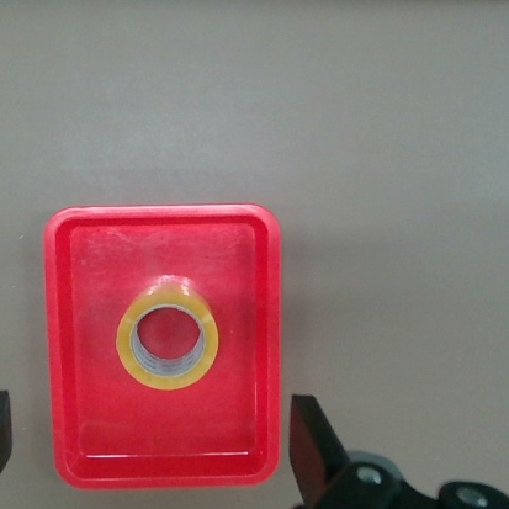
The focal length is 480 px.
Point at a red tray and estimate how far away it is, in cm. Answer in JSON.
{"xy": [125, 433], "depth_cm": 58.4}
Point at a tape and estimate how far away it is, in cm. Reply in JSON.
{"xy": [160, 372], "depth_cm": 53.3}
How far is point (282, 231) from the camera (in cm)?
56.5
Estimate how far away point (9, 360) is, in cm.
57.5
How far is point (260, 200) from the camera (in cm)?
56.2
